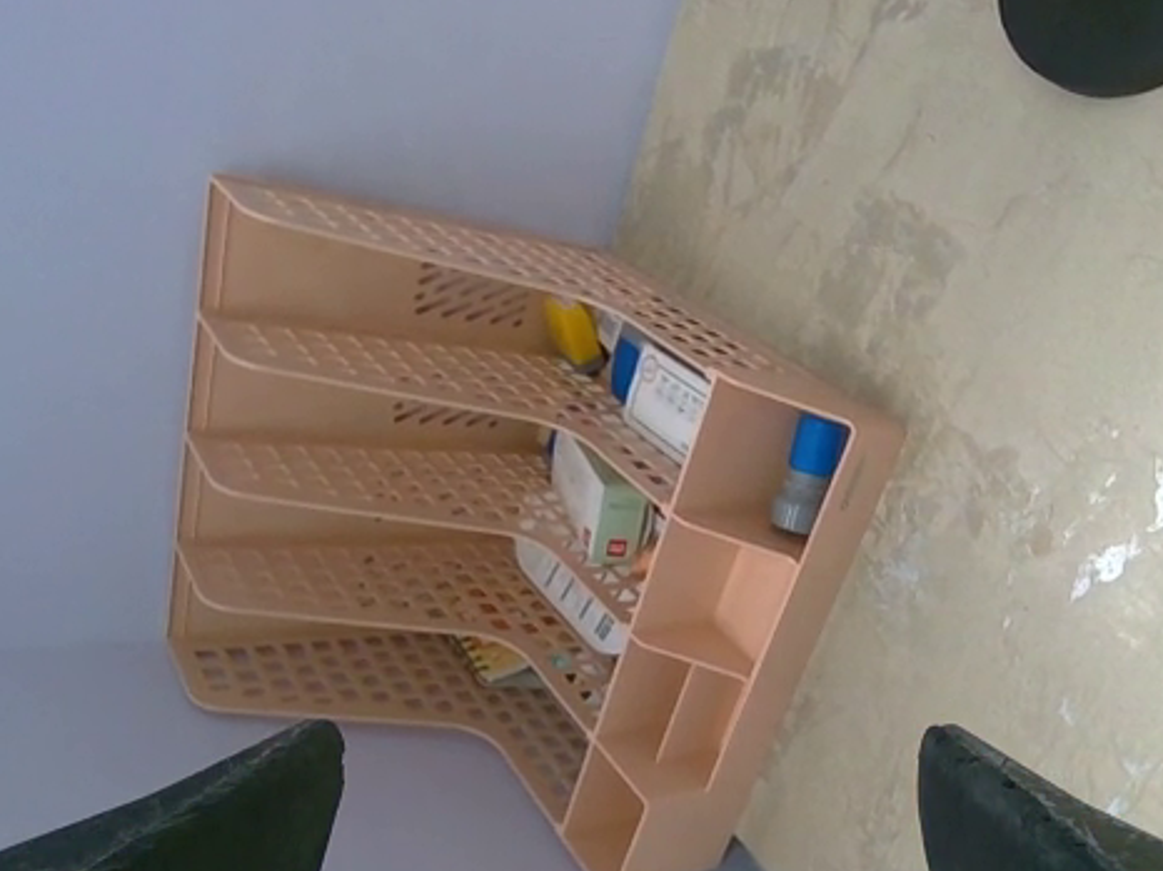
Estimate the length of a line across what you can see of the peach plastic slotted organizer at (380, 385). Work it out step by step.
True span ≈ 42.1 cm
Opposite edges: (190, 393), (805, 662)
Apparent span = sqrt((805 - 190)^2 + (662 - 393)^2) = 671 px
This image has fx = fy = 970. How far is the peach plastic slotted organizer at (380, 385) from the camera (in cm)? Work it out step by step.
Depth = focal length * true span / apparent span = 970 * 42.1 / 671 = 60.9 cm
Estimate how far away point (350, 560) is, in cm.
70.8
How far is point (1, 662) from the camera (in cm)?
62.6
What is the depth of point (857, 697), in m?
0.559
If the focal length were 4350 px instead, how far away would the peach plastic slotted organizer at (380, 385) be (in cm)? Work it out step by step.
Depth = focal length * true span / apparent span = 4350 * 42.1 / 671 = 272.9 cm
